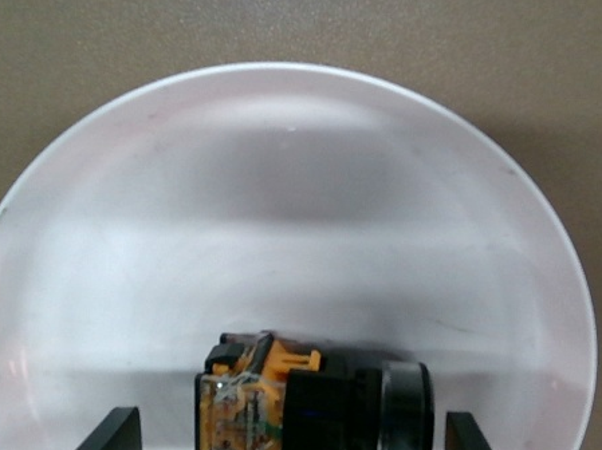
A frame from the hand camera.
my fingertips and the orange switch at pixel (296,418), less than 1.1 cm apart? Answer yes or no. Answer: no
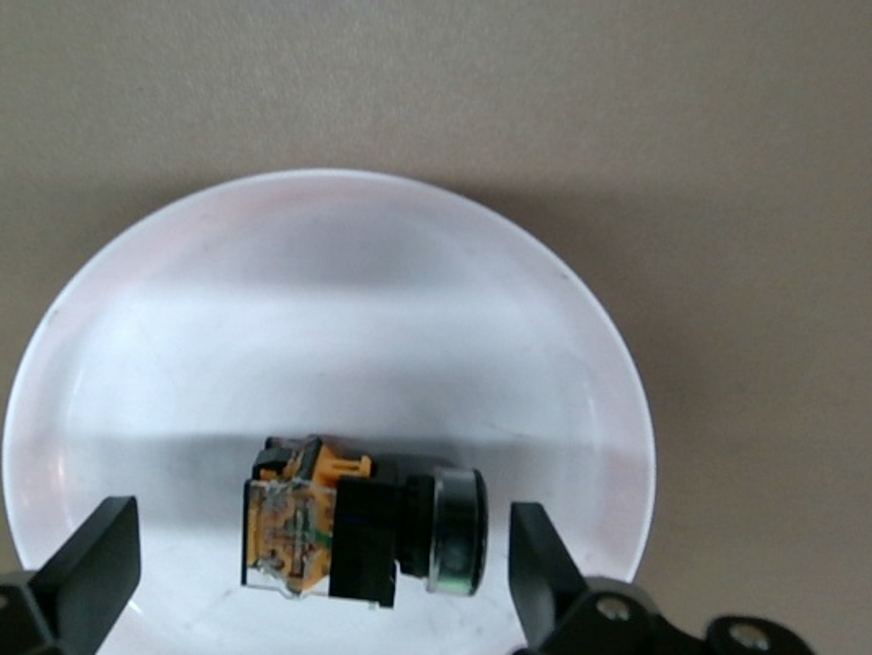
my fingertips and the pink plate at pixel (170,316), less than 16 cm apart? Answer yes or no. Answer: yes
